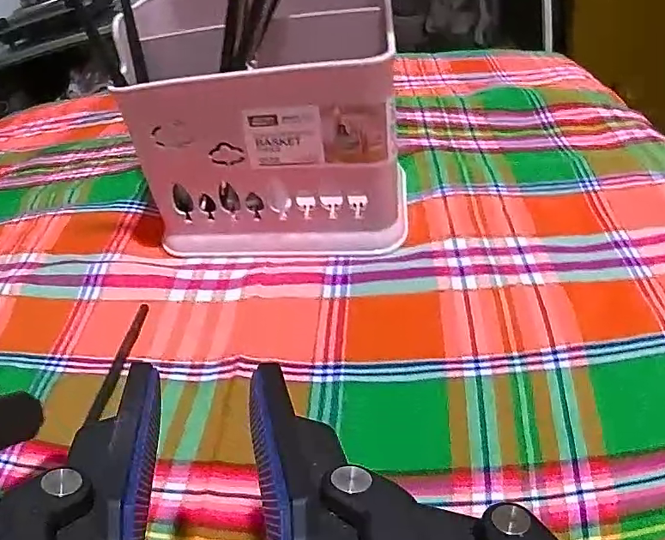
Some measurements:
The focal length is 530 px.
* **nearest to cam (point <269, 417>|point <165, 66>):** point <269, 417>
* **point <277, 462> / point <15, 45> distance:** 1469 mm
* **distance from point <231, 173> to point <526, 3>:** 1495 mm
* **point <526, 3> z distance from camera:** 1381 mm
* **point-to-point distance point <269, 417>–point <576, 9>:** 1543 mm
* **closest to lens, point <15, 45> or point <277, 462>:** point <277, 462>
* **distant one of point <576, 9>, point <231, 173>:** point <576, 9>
